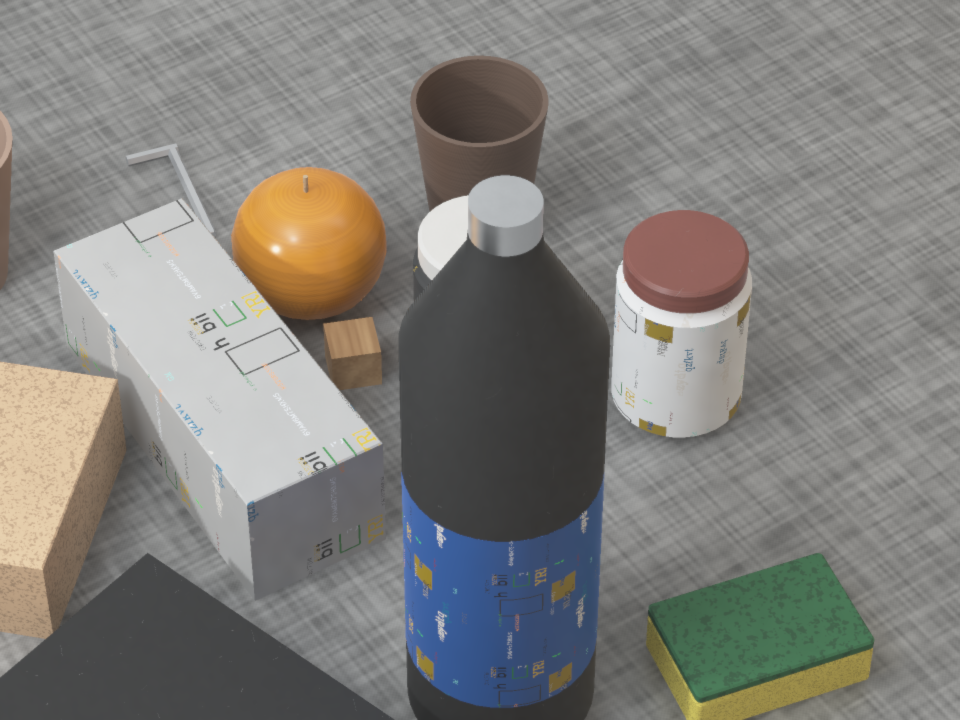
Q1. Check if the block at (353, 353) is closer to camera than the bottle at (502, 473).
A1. Nope.

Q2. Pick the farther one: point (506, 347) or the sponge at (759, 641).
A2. The sponge at (759, 641).

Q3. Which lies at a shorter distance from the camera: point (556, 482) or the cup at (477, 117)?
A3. Point (556, 482).

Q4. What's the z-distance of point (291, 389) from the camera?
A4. 1.45 metres.

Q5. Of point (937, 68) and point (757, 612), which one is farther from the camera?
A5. Point (937, 68).

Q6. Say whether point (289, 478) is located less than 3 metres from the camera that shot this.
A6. Yep.

